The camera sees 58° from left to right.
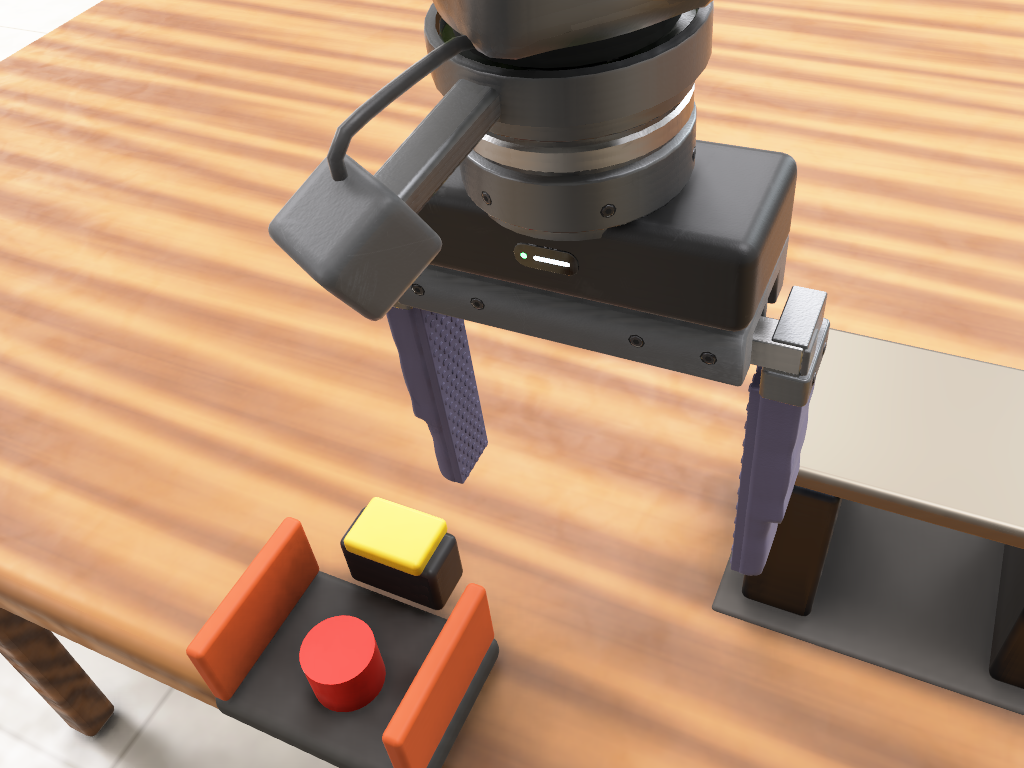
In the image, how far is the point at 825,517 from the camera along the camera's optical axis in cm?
41.9

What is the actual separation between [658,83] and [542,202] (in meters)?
0.040

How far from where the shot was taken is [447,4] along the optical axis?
204 millimetres

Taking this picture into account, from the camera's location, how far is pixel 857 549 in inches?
19.85

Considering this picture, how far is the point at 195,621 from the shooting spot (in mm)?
511

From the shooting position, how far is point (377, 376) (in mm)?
636

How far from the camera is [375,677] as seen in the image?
44.6 centimetres

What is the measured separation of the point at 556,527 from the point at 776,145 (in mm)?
436

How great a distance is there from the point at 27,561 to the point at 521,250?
17.19 inches

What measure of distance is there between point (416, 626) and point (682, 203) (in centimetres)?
30.8

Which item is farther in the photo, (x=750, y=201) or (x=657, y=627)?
(x=657, y=627)

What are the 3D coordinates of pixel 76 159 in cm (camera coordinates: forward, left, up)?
(88.3, 41.3, 21.3)

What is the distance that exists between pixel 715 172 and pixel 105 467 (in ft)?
1.588

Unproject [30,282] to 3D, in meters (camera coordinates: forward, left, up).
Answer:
(0.749, 0.387, 0.082)

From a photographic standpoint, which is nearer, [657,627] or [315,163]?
[657,627]

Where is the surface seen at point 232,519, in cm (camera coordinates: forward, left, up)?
(55.9, 16.8, -8.1)

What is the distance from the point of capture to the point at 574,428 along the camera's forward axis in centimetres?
58.7

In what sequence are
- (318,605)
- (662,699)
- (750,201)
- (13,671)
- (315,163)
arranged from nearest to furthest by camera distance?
(750,201), (662,699), (318,605), (315,163), (13,671)

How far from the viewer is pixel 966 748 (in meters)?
0.427

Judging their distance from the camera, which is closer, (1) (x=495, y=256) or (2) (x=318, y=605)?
(1) (x=495, y=256)

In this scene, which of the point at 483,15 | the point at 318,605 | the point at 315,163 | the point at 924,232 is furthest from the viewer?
the point at 315,163

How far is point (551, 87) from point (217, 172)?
0.709 metres

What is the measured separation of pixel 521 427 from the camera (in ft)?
1.940
